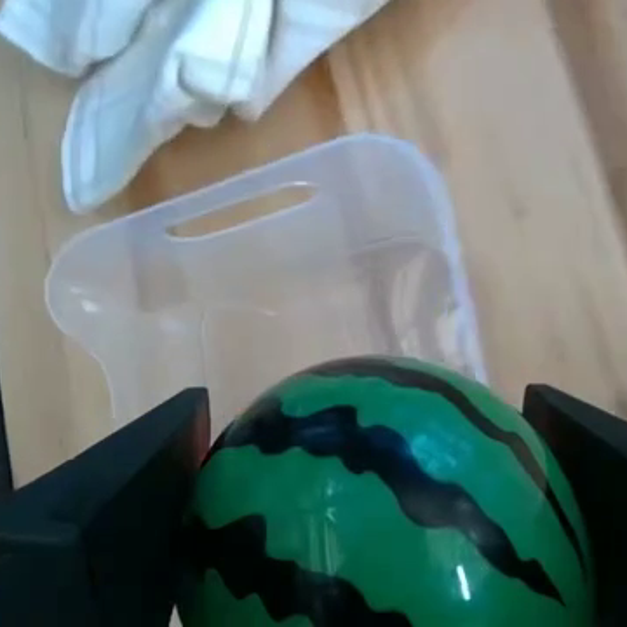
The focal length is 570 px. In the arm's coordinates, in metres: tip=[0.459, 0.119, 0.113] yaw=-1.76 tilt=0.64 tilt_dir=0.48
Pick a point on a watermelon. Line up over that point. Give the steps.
Watermelon: pixel (387, 479)
Spot straight below the gripper: (373, 413)
Gap right in the picture ≈ 0.015 m
Gap up in the picture ≈ -0.005 m
Picture right, in the arm's axes = (cos(yaw), sin(yaw)) = (cos(-1.76), sin(-1.76)) = (-0.188, -0.982)
Picture up, in the arm's axes = (-sin(yaw), cos(yaw)) = (0.982, -0.188)
Move = gap right × picture right + gap up × picture up = 0.015 × (-0.188, -0.982) + (-0.005) × (0.982, -0.188) = (-0.008, -0.014) m
Goal = tip + move = (0.459, 0.119) + (-0.008, -0.014) = (0.451, 0.105) m
Length of the move = √((-0.008)² + (-0.014)²) = 0.016 m
Lined up before moving (within 0.02 m)? 0.016 < 0.02, so yes
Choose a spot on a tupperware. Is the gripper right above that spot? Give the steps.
Tupperware: pixel (272, 277)
Spot straight below the gripper: (373, 413)
Gap right in the picture ≈ -0.087 m
Gap up in the picture ≈ 0.055 m
Picture right, in the arm's axes = (cos(yaw), sin(yaw)) = (cos(-1.76), sin(-1.76)) = (-0.188, -0.982)
Picture up, in the arm's axes = (-sin(yaw), cos(yaw)) = (0.982, -0.188)
Move = gap right × picture right + gap up × picture up = -0.087 × (-0.188, -0.982) + 0.055 × (0.982, -0.188) = (0.070, 0.075) m
Goal = tip + move = (0.459, 0.119) + (0.070, 0.075) = (0.529, 0.194) m
Length of the move = √(0.070² + 0.075²) = 0.103 m
Lined up (within 0.02 m)? 0.103 ≥ 0.02, so no
